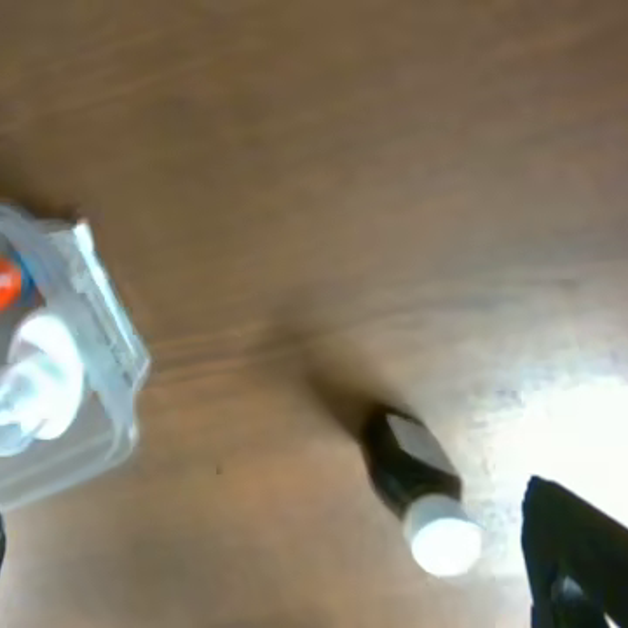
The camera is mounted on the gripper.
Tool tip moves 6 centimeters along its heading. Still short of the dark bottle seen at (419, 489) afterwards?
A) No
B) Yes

B)

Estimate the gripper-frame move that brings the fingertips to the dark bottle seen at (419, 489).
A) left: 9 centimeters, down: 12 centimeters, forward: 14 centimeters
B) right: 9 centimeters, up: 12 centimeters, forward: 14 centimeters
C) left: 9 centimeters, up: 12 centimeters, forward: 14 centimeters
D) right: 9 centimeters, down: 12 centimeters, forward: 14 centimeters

D)

